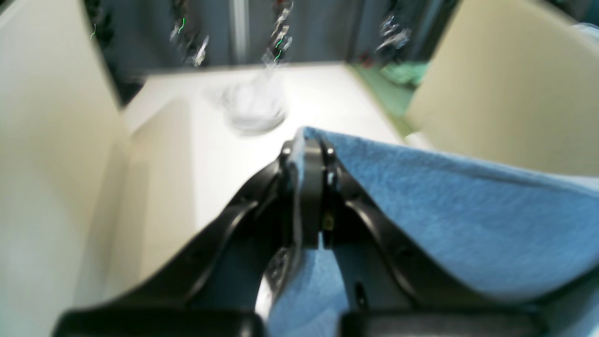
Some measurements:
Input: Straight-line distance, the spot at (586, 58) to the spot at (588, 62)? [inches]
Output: 0.3 inches
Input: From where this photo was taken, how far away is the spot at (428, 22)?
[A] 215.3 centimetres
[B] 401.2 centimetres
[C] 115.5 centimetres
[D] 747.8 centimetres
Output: C
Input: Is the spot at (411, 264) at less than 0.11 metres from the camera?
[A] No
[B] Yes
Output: B
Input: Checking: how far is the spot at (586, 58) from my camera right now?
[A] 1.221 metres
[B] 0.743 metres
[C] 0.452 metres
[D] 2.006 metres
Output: C
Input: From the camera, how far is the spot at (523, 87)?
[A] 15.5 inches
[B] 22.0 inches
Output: B
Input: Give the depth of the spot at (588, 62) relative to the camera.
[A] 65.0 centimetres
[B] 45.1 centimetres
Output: B
